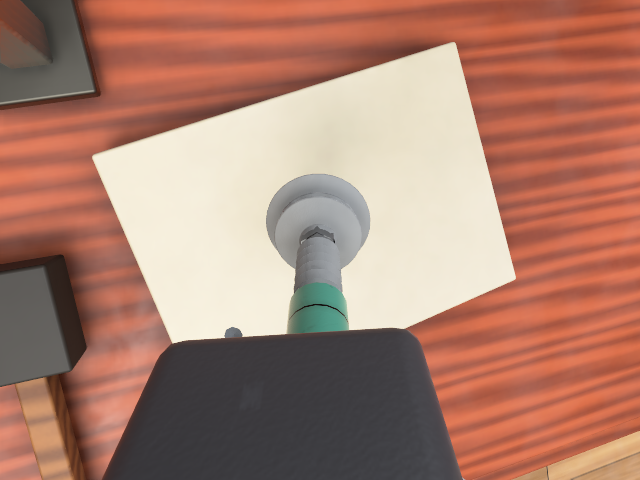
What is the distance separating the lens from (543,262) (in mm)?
338

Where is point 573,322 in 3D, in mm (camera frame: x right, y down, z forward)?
(202, 66, 352)

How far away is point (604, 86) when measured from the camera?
0.333 metres

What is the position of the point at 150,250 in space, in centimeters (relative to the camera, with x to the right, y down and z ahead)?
(-9.2, 0.6, 24.0)

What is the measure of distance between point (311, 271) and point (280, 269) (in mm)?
120

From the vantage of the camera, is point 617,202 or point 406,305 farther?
point 617,202

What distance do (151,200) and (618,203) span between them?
345 mm

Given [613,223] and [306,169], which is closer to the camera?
[306,169]

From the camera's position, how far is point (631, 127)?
0.344 meters

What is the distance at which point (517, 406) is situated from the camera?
0.348 meters

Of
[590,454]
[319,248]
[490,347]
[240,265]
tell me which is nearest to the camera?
[319,248]

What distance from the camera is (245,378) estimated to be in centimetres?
4.7

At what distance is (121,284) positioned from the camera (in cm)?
26.7

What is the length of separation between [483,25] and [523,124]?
2.94 inches

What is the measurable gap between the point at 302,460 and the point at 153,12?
280mm

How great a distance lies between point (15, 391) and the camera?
26.0 cm

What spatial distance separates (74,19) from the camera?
23.5 centimetres

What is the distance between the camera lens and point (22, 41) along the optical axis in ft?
0.648

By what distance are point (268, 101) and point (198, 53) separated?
5.7cm

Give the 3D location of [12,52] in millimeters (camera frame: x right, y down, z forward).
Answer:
(-145, -88, 208)

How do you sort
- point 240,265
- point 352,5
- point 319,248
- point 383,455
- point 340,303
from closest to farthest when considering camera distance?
point 383,455, point 340,303, point 319,248, point 240,265, point 352,5

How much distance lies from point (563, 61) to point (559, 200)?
0.101m

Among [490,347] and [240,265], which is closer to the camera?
[240,265]
